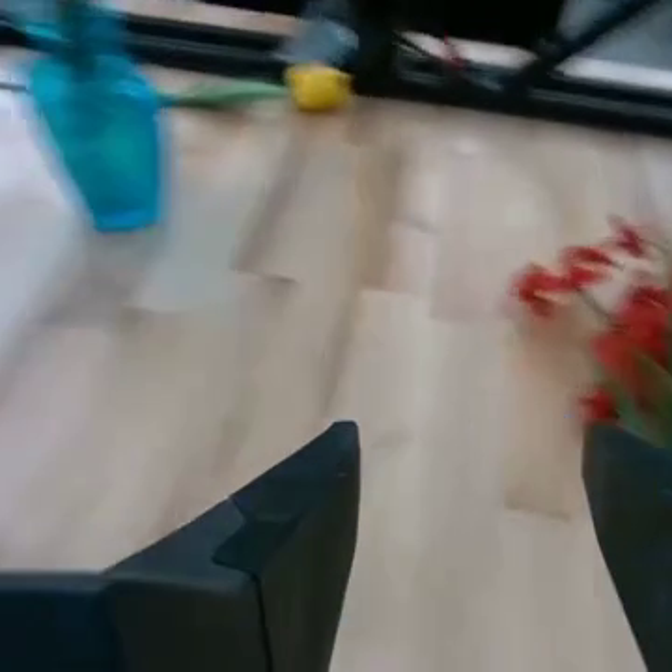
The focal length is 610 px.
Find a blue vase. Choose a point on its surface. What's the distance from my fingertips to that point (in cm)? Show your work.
Where the fingertips would meet: at (476, 447), depth ≈ 11.0 cm
Blue vase: at (99, 127), depth ≈ 34.8 cm
Forward = object depth − fingertip depth = 34.8 − 11.0 = 23.8 cm
Right of the fingertips ≈ -19.6 cm
Down from the fingertips ≈ -14.3 cm
Straight-line distance = √(forward² + right² + down²) = √(23.8² + (-19.6)² + (-14.3)²) = 34.0 cm
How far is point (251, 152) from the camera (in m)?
0.485
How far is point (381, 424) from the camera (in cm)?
31.2
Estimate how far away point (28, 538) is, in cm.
25.1
